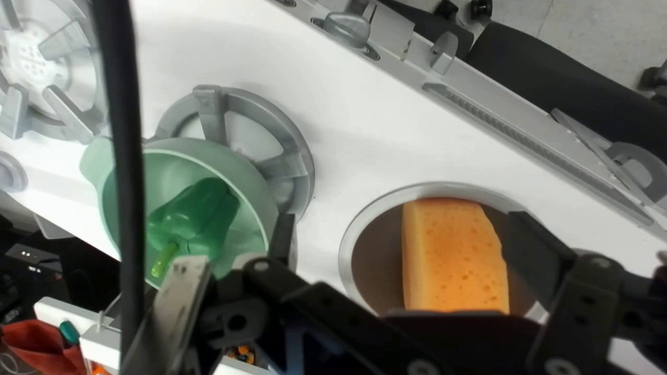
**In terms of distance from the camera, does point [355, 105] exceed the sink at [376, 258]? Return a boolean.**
False

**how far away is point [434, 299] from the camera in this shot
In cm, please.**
25.2

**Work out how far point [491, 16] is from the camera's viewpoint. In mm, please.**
995

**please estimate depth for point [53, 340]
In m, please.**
0.993

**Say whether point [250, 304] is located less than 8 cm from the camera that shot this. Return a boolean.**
False

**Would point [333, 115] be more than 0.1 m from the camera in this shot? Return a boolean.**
True

